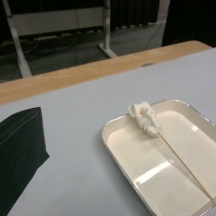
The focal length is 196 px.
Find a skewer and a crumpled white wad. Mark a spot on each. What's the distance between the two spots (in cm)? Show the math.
Skewer: at (182, 161), depth: about 23.8 cm
Crumpled white wad: at (144, 118), depth: about 26.0 cm
Gap across the image: about 6.7 cm
Depth gap = 26.0 - 23.8 = 2.2 cm
Distance = sqrt(gap across the image^2 + depth gap^2) = sqrt(6.7^2 + 2.2^2) = 7.1 cm
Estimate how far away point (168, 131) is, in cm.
27.9
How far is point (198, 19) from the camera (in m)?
1.061
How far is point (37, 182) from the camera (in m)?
0.212
